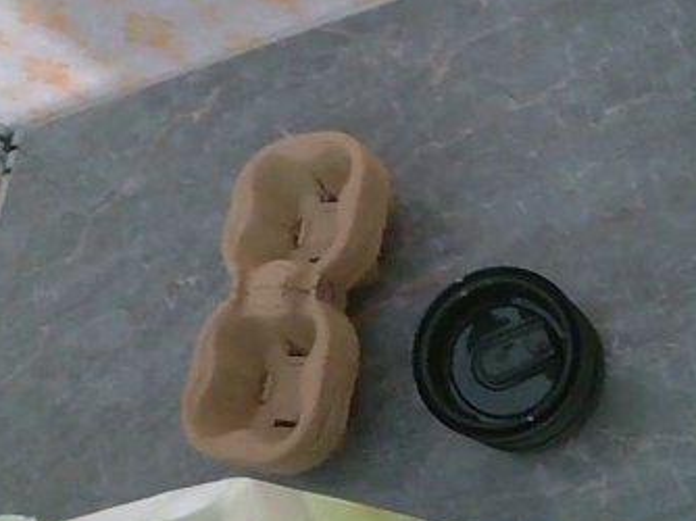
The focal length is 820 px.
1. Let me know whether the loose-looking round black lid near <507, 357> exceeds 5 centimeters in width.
Yes.
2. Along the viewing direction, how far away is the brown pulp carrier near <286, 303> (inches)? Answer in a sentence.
From the viewpoint of this photo, the brown pulp carrier near <286, 303> is 19 inches away.
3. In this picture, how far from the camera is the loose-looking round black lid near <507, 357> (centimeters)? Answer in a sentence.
The loose-looking round black lid near <507, 357> appears at a camera distance of 43 centimeters.
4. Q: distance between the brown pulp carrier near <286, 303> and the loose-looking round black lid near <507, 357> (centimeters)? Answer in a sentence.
The vector from the brown pulp carrier near <286, 303> to the loose-looking round black lid near <507, 357> has a length of 14 centimeters.
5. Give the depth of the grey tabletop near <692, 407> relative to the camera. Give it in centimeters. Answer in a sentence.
The z-distance from the camera to the grey tabletop near <692, 407> is 42 centimeters.
